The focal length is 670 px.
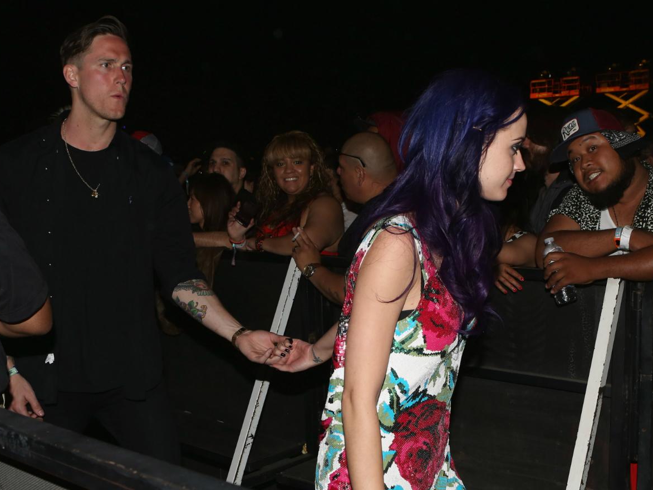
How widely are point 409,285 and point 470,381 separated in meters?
2.51

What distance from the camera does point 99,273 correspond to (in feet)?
10.00

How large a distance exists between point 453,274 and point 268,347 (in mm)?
1171

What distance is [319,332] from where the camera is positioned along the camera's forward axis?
469 centimetres

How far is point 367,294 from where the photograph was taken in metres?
1.65

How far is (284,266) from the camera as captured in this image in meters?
4.78

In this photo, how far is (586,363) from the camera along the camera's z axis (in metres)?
3.62

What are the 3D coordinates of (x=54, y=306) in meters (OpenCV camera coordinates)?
(-1.22, 0.28, 3.03)

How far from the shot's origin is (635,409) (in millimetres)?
3494

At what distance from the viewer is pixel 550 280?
3.63 metres

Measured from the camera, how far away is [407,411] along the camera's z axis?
1.84 metres

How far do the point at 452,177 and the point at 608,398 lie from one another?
2.38 metres

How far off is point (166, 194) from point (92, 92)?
22.2 inches

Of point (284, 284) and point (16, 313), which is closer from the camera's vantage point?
point (16, 313)

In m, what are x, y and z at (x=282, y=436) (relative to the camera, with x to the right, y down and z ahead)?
(-0.32, 1.38, 4.85)

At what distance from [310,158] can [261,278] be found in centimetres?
106

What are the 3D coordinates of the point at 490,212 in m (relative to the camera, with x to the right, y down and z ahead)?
(0.48, -0.09, 1.97)

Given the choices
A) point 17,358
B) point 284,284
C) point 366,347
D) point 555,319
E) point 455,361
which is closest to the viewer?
point 366,347

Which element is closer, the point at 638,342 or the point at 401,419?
the point at 401,419

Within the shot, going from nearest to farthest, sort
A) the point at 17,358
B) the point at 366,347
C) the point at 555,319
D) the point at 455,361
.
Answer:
1. the point at 366,347
2. the point at 455,361
3. the point at 17,358
4. the point at 555,319

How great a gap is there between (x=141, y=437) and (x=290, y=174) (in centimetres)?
262

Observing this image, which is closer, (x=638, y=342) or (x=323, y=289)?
(x=638, y=342)

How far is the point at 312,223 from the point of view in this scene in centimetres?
478
